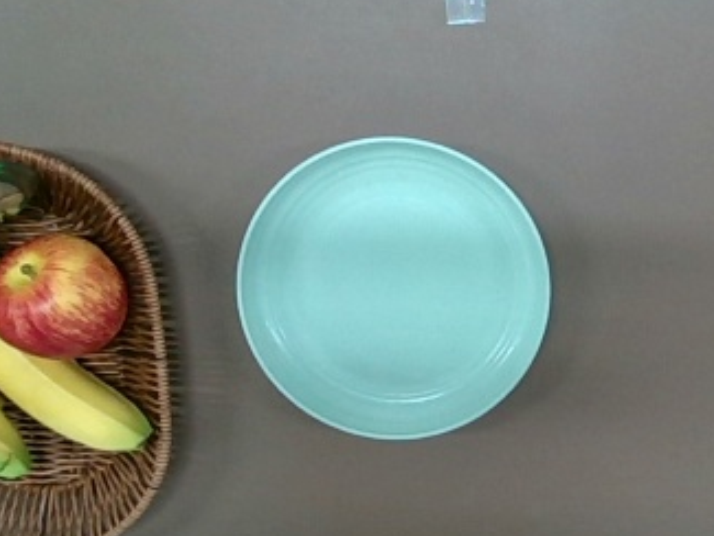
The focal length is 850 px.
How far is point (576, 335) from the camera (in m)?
0.57
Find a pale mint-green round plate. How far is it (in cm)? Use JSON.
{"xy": [394, 288], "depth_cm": 56.2}
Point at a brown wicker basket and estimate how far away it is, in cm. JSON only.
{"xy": [80, 493], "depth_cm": 57.9}
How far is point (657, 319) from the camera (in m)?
0.57
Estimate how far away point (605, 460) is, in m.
0.59
